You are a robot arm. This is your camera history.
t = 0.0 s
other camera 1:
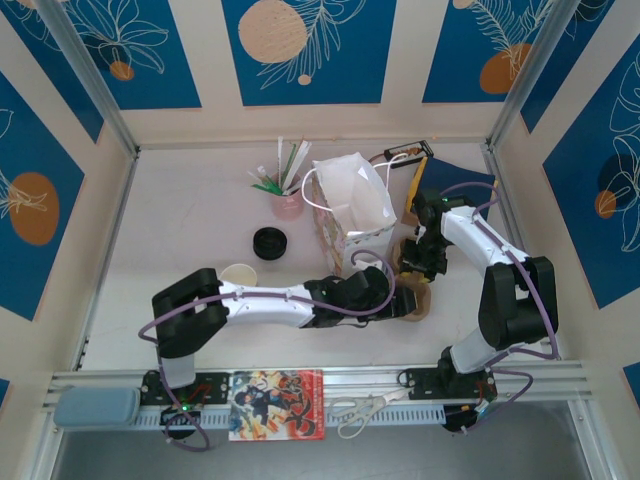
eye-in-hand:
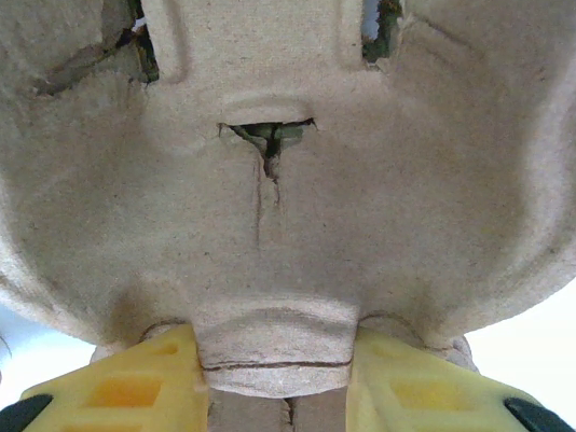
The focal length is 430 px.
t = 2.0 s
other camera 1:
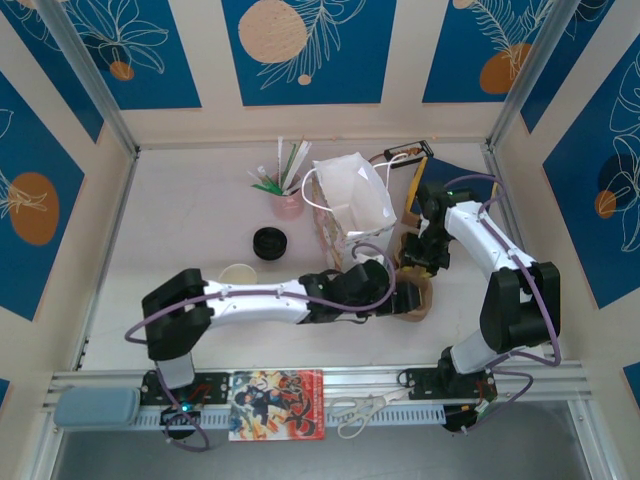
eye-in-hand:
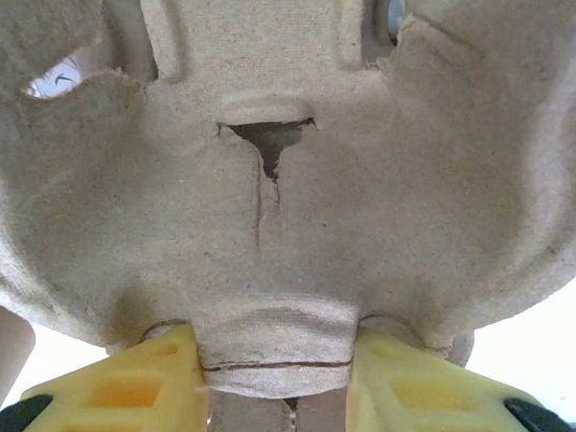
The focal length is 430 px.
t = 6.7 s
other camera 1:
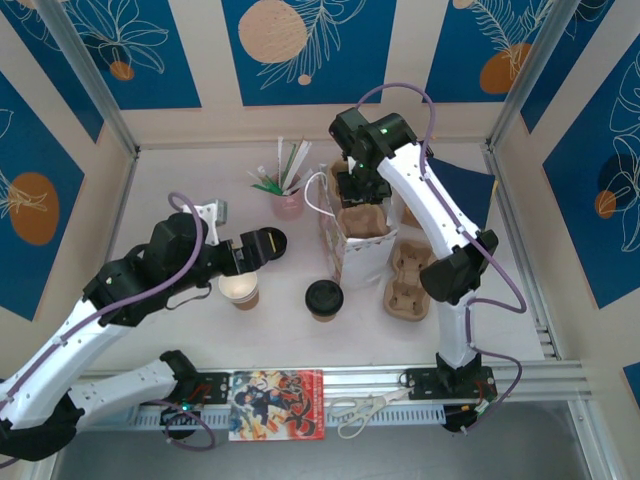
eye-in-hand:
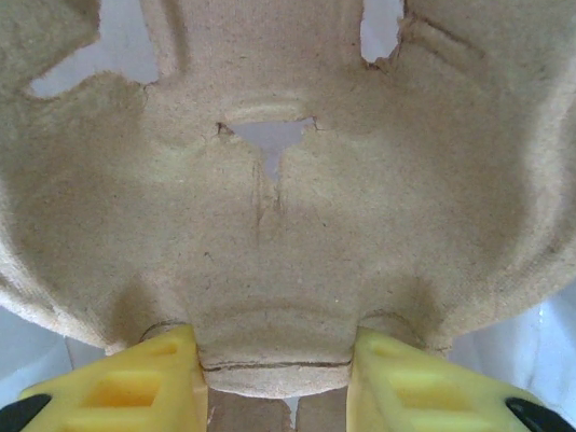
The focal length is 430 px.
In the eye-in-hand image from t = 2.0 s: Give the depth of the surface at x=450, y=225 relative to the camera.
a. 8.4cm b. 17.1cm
a.
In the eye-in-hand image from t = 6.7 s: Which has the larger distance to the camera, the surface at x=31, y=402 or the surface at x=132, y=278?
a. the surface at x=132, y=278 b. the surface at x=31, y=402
a.
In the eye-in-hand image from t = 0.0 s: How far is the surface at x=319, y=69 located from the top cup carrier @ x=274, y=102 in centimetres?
1.2cm
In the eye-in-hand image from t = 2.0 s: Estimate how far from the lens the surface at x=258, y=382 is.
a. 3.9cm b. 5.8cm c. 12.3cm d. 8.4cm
d.
